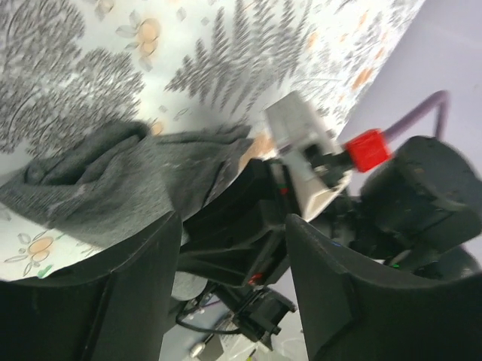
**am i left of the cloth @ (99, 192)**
no

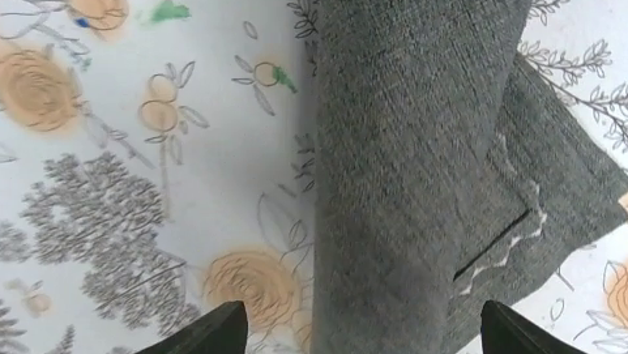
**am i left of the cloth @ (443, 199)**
yes

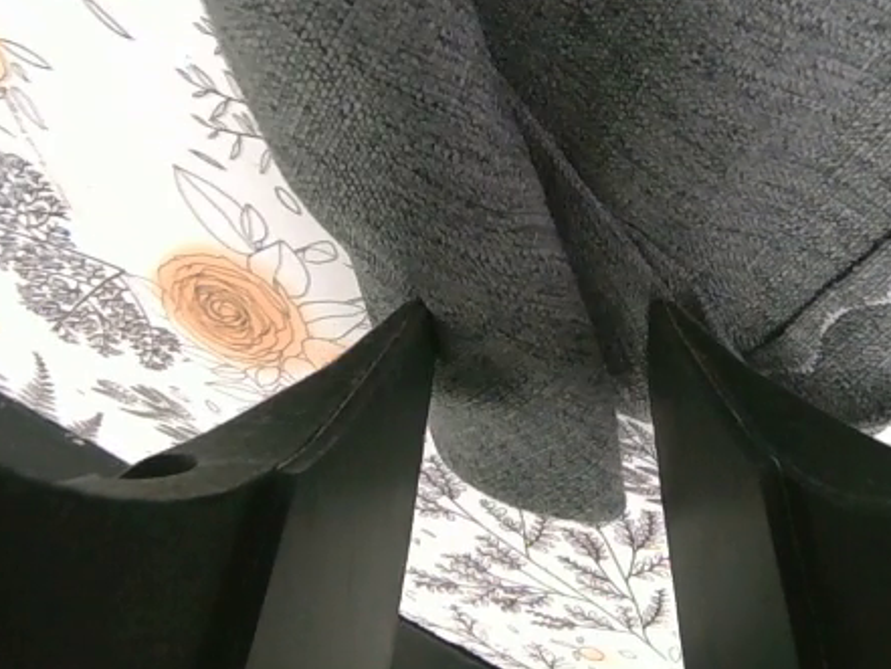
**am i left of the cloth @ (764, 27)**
yes

